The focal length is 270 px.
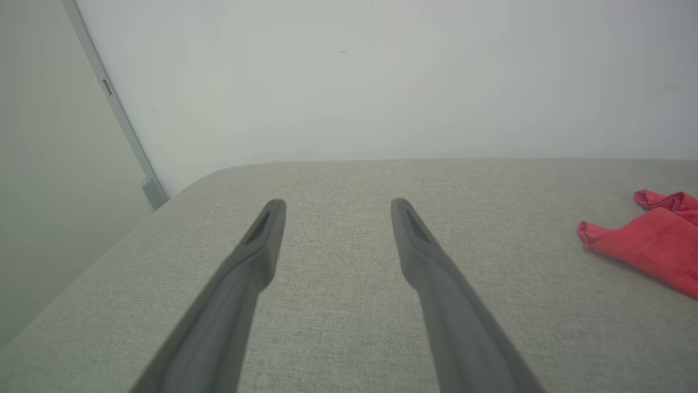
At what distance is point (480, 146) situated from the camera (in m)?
0.615

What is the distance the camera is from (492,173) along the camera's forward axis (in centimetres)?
37.4

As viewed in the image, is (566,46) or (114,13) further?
(114,13)

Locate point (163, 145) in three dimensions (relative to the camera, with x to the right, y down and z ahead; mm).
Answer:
(-516, -116, 740)

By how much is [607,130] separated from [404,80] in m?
0.457

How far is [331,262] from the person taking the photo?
10.19 inches

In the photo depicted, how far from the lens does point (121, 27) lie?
582 mm

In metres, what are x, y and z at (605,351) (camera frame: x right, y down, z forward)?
(0.172, 0.110, 0.167)

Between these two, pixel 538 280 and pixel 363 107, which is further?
pixel 363 107

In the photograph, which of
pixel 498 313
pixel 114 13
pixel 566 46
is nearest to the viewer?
pixel 498 313

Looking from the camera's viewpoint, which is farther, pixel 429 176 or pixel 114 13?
pixel 114 13

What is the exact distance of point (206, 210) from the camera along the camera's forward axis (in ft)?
1.235

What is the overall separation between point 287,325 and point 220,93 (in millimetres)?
598

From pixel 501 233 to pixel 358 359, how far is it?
18.4 cm

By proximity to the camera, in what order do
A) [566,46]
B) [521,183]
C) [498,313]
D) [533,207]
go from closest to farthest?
[498,313], [533,207], [521,183], [566,46]

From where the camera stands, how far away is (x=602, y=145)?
0.575 metres

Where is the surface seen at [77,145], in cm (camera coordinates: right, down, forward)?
(-61.5, -9.3, 58.0)

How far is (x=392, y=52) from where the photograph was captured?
54.2 cm

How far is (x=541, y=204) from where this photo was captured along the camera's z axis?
299mm

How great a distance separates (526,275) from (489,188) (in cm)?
14.3

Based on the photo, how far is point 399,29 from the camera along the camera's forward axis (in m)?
0.520

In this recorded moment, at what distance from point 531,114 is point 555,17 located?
183mm

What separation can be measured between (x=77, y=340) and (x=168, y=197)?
0.712 m
